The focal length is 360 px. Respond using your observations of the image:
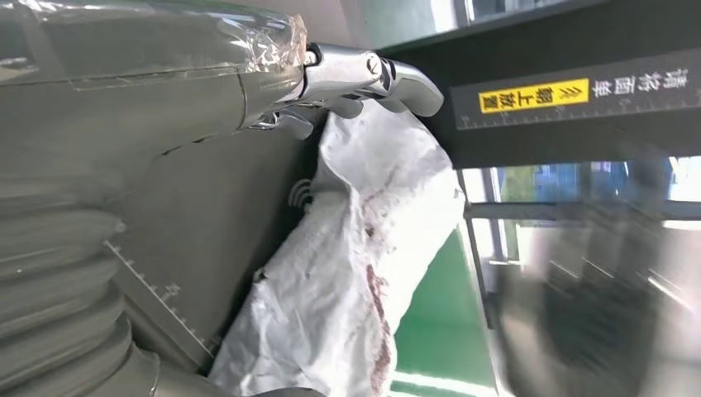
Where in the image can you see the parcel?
(355, 265)

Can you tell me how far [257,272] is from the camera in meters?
0.272

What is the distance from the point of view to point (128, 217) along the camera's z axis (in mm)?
190

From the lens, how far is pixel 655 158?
331 millimetres

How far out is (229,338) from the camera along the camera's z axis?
0.249m

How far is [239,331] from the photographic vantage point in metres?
0.250

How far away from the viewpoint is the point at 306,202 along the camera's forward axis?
315mm
